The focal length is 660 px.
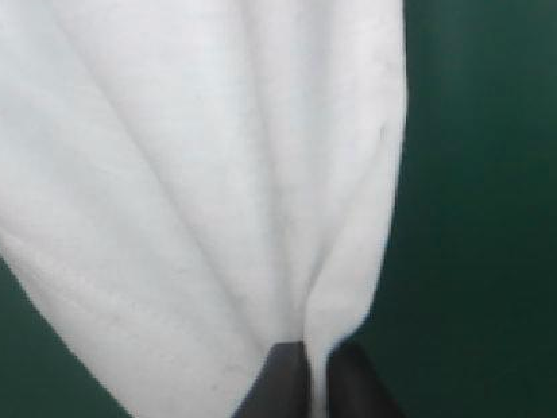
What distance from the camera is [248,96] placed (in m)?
0.144

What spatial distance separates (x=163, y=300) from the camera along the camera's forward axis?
0.167 meters

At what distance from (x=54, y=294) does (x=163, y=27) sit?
0.077 meters

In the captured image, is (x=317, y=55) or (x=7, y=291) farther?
(x=7, y=291)

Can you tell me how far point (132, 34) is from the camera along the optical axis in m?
0.149

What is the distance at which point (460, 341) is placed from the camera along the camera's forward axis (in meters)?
0.160

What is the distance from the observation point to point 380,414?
0.091 metres

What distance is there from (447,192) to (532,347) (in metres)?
0.043

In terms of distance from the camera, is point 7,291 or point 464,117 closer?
point 464,117

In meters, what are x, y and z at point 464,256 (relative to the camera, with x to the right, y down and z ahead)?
(0.043, 0.011, 0.153)

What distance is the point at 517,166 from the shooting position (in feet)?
0.468

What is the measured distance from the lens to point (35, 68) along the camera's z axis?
15.9cm

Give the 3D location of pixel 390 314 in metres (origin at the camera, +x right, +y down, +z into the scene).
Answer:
(0.028, 0.026, 0.163)

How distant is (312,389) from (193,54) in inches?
3.07

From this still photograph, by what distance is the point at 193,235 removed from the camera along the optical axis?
0.517 ft

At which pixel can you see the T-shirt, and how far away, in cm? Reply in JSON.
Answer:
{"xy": [192, 142], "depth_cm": 15.1}

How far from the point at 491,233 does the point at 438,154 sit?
0.072 ft
